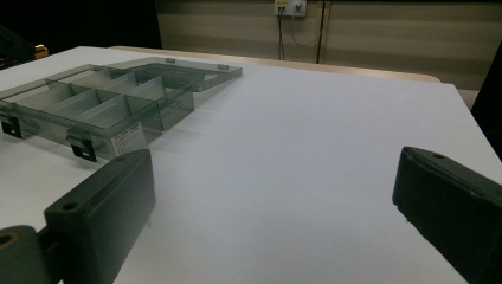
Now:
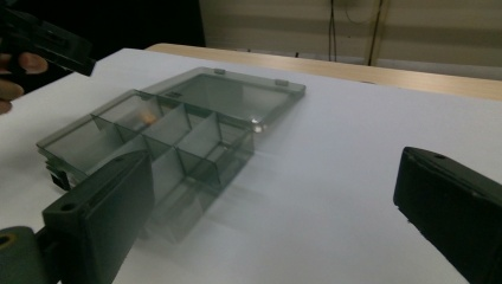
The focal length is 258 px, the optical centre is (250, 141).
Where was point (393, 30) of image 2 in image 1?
[333, 52]
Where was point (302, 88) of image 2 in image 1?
[239, 68]
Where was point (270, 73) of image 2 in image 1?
[215, 63]
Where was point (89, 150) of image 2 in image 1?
[42, 103]
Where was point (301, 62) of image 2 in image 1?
[246, 59]
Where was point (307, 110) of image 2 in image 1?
[242, 84]
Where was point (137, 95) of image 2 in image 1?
[92, 69]
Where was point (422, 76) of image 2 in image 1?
[338, 68]
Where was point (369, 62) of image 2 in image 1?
hidden
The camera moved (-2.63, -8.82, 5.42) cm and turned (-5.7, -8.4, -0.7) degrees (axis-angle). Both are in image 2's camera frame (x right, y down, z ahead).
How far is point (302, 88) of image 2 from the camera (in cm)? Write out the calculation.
In image 1: (239, 68)
Lens distortion: small
Corrected for the turn = (239, 68) rotated by (5.7, 8.4, 0.7) degrees = (278, 39)
Parallax in y = 39 - 88 = -49 px
Pixels from centre = 39 - 141 = -102 px
Depth = (focal length · move down - pixels from centre · move ahead) / parallax = (258 · (-8.82) - (-102) · 5.42) / (-49) = (-2275.56 - (-552.84)) / (-49) = -1722.72 / (-49) = 35.2 cm
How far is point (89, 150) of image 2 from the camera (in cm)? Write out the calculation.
In image 1: (42, 103)
Lens distortion: small
Corrected for the turn = (42, 103) rotated by (5.7, 8.4, 0.7) degrees = (96, 79)
Parallax in y = 79 - 150 = -71 px
Pixels from centre = 79 - 141 = -62 px
Depth = (focal length · move down - pixels from centre · move ahead) / parallax = (258 · (-8.82) - (-62) · 5.42) / (-71) = (-2275.56 - (-336.04)) / (-71) = -1939.52 / (-71) = 27.3 cm
